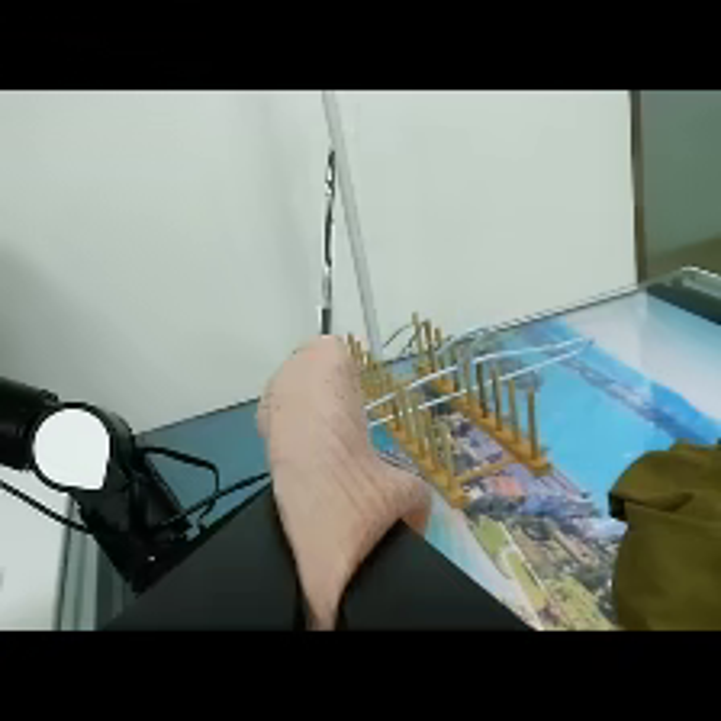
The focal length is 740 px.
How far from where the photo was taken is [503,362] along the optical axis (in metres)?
1.170

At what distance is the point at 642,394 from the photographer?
0.991 metres

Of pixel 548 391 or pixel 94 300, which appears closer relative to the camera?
pixel 548 391

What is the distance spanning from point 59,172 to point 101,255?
0.167m

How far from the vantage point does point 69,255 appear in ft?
4.643

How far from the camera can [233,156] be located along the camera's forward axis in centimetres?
141.4

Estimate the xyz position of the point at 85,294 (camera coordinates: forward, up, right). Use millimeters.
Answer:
(1453, 208, -447)

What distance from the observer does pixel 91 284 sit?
1448mm

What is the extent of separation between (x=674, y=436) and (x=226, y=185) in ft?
3.063

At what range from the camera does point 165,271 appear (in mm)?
1472

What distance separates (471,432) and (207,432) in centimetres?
41.1

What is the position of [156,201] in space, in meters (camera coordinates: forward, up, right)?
(1.413, 0.381, -0.300)

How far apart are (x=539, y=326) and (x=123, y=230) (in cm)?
79.3

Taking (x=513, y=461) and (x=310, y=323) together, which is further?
(x=310, y=323)

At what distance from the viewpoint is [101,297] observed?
1462mm

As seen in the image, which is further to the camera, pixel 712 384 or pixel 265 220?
pixel 265 220

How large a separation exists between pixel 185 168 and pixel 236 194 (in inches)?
4.30

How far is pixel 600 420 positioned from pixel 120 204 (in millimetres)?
946

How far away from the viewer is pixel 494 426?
965 mm

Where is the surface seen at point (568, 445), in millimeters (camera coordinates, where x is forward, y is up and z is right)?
(912, -57, 315)

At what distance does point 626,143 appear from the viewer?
5.282ft
